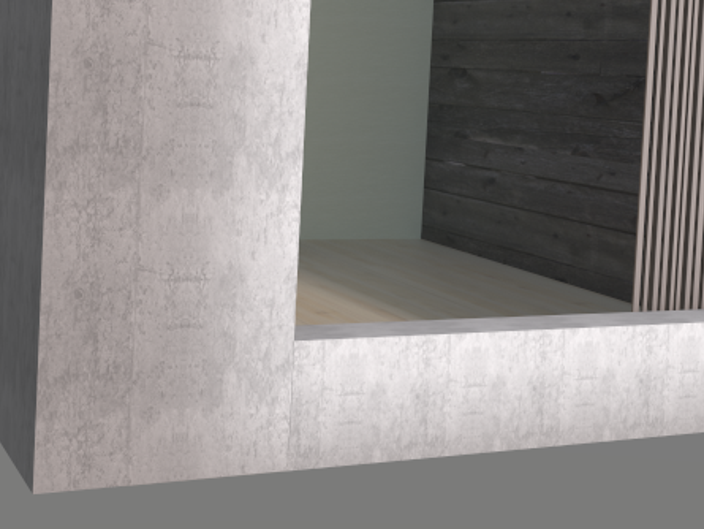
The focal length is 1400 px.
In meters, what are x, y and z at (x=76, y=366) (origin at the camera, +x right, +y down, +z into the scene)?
(-0.59, 0.22, 3.19)

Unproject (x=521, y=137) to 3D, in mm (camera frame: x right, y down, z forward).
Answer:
(795, -598, 6573)

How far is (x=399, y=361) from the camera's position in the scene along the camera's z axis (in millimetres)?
3490

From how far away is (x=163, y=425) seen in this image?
3.28m

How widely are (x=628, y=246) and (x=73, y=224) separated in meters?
3.13

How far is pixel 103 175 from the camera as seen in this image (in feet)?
10.3

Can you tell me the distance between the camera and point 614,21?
19.0ft

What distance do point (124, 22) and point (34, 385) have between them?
81 cm

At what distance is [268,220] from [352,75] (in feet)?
13.6

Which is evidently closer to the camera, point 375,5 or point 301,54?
point 301,54

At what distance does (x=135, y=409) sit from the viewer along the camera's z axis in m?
3.25

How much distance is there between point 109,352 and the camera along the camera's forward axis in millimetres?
3212

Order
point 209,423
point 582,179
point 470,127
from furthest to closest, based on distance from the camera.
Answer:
point 470,127 → point 582,179 → point 209,423

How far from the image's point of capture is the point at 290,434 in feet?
11.2

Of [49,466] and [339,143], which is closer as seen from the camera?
[49,466]

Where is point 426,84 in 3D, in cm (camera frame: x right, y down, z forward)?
(39, -96, 750)

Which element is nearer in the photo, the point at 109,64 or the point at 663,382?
the point at 109,64

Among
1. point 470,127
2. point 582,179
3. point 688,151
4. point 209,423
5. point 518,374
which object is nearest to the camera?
point 209,423

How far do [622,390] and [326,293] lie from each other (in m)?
2.12

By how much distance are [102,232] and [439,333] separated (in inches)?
34.6

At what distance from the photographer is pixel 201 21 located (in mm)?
3170

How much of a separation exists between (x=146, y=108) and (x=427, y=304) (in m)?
2.53

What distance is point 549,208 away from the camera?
634 centimetres
